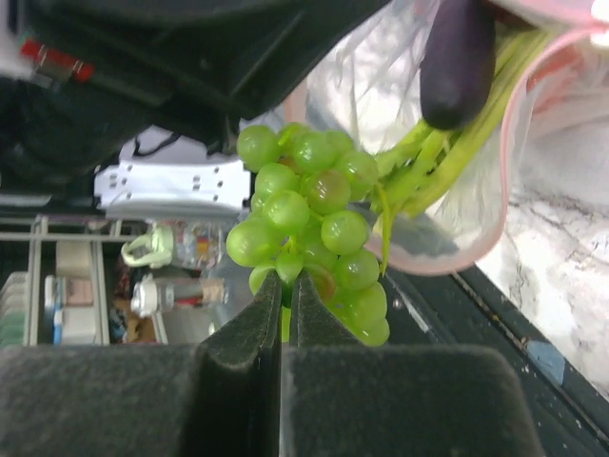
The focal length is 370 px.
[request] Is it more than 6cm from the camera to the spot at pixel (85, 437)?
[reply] no
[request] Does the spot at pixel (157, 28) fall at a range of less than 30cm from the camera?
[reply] yes
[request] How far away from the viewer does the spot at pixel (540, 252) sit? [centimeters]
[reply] Somewhere near 32.8cm.
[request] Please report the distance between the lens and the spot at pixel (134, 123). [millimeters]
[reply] Looks like 172mm.
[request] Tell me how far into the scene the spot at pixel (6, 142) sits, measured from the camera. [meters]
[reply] Estimated at 0.193m.
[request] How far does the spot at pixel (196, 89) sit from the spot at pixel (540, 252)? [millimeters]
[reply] I'd say 316mm.
